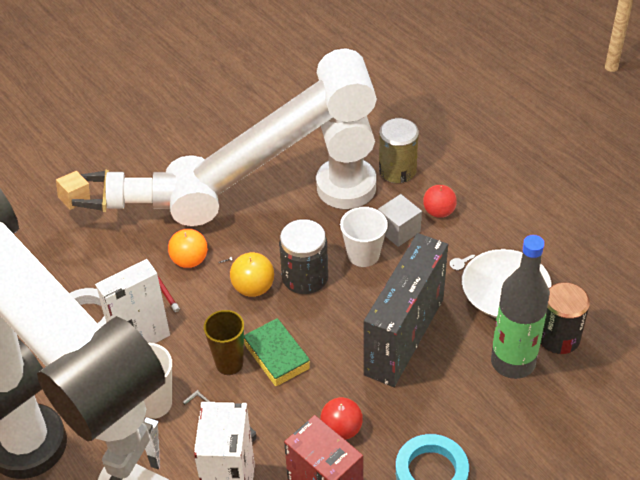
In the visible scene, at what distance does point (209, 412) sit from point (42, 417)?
31.2 cm

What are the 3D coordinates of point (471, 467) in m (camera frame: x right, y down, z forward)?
(0.239, 0.359, 1.756)

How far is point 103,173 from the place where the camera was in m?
2.058

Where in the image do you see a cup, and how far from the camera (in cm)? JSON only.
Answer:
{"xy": [363, 230], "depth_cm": 205.2}

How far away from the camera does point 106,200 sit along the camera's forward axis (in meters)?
2.012

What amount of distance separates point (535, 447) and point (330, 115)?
66.9cm

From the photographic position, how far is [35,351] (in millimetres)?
1231

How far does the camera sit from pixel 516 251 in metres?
2.000

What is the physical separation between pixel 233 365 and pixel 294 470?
278 millimetres

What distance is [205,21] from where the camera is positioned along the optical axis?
8.319ft

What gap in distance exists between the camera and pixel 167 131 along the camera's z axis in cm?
229.4

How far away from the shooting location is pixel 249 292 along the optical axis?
196.1 centimetres

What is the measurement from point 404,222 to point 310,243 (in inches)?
8.05

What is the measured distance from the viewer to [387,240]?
2.079 meters

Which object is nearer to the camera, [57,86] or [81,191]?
[81,191]

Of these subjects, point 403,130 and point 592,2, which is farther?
point 592,2

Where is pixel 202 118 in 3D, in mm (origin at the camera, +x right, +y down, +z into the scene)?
(-244, -253, 2318)

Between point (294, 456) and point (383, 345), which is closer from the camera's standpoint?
point (294, 456)
